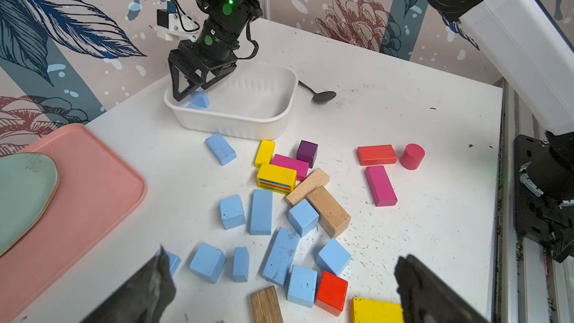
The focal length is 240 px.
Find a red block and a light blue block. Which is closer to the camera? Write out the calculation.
Red block: at (332, 292), depth ≈ 26.9 cm
Light blue block: at (279, 261), depth ≈ 30.4 cm
Depths: 26.9 < 30.4
Closer to the camera: red block
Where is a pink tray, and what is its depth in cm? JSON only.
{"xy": [102, 189], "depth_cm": 39.3}
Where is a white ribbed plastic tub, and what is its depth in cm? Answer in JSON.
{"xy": [251, 99], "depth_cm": 53.9}
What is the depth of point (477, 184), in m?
0.386
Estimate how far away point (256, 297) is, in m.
0.280
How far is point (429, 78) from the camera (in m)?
0.576
